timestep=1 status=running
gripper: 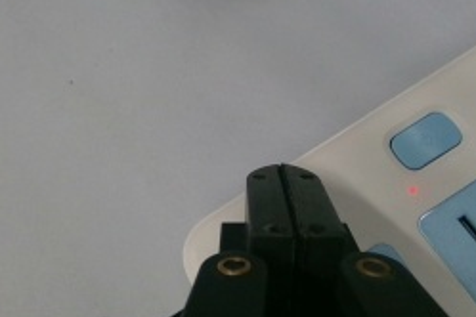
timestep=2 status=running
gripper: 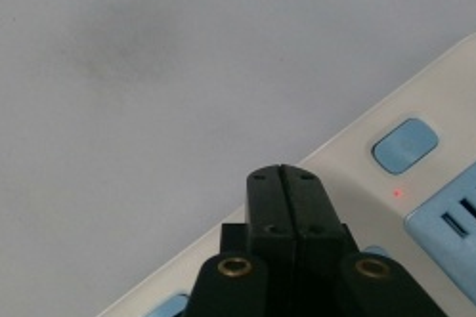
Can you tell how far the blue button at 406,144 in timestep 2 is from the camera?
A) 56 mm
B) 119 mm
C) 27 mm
B)

